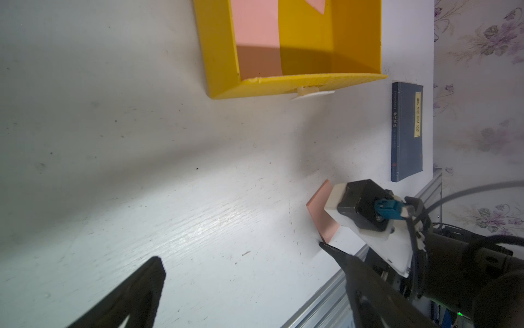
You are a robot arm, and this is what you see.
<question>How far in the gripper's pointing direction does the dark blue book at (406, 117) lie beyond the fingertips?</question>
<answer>32 cm</answer>
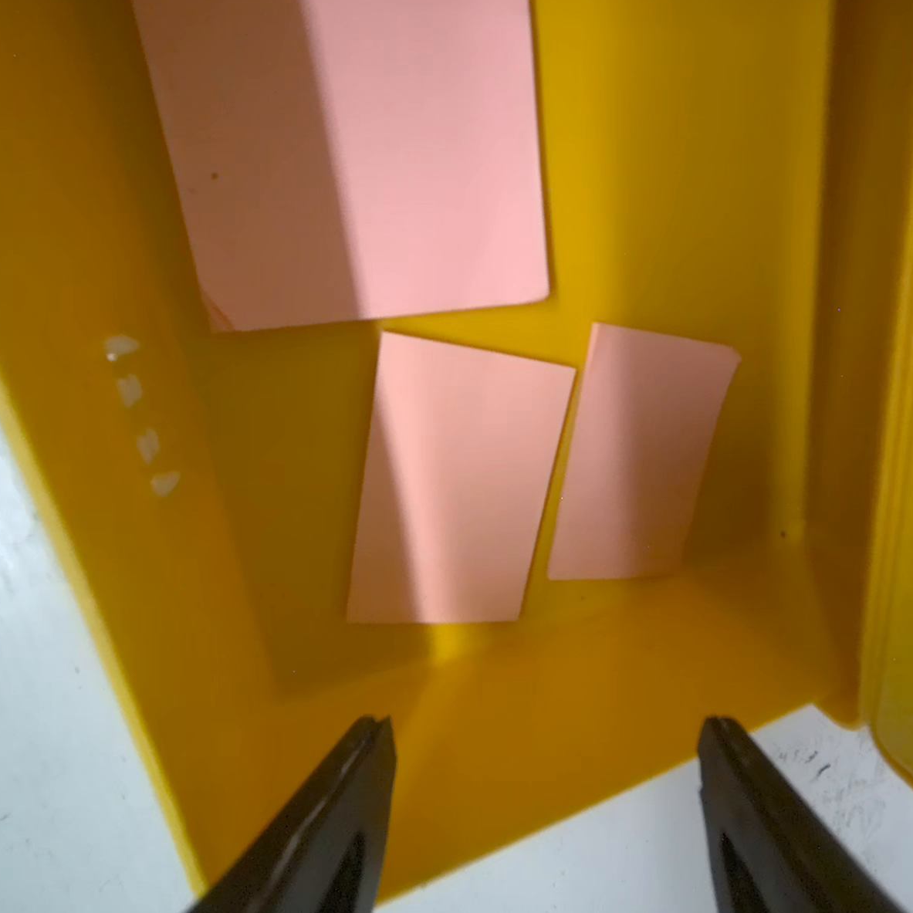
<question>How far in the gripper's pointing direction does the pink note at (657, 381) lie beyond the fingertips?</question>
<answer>10 cm</answer>
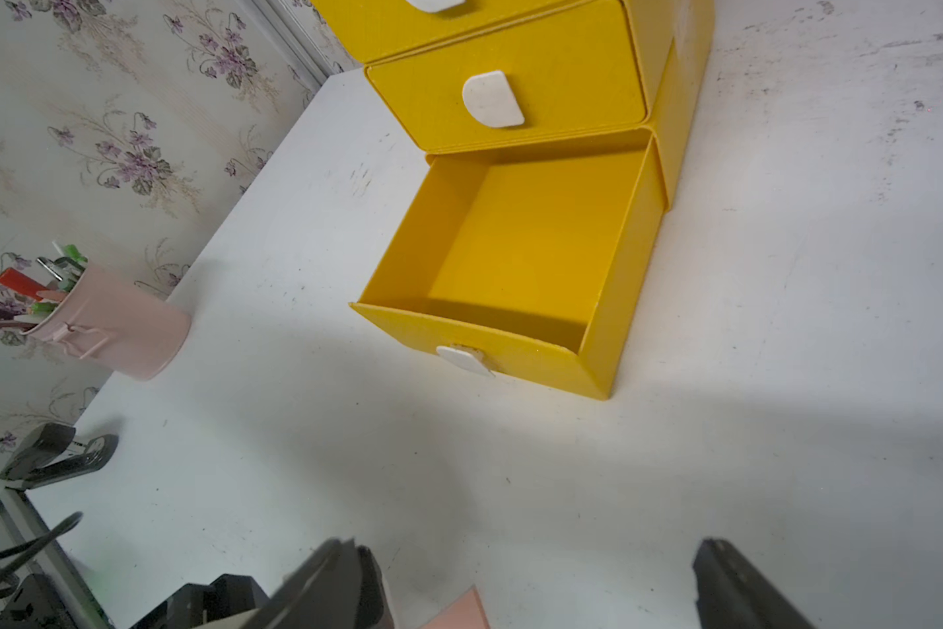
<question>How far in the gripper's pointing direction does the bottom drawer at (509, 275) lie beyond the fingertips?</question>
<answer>27 cm</answer>
